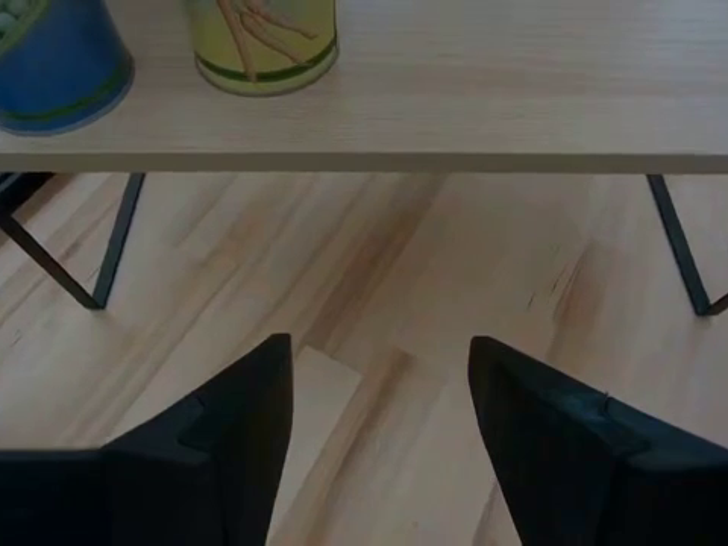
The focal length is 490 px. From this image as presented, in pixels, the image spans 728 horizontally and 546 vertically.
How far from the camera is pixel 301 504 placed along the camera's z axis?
26.5 centimetres

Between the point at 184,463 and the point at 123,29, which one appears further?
the point at 123,29

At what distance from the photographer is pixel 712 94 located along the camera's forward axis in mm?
212

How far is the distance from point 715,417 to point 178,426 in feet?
1.082

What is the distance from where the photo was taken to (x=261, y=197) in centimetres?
37.0

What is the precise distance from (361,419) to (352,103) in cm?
17.7

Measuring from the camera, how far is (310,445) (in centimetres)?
28.1

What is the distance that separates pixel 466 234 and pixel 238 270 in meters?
0.163

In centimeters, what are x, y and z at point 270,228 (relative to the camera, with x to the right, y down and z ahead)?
(-6.8, -3.3, 35.6)

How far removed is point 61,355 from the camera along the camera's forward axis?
0.307 m

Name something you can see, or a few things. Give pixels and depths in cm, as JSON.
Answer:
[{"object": "shelf", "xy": [373, 128], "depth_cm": 20.2}]

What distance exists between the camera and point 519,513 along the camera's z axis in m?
0.084

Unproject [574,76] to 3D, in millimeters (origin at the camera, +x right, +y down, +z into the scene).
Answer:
(92, -86, 217)

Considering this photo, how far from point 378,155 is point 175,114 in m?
0.089

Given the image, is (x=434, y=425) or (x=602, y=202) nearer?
(x=434, y=425)

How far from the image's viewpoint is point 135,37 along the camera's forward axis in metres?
0.233

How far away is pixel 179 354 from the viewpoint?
0.308 m
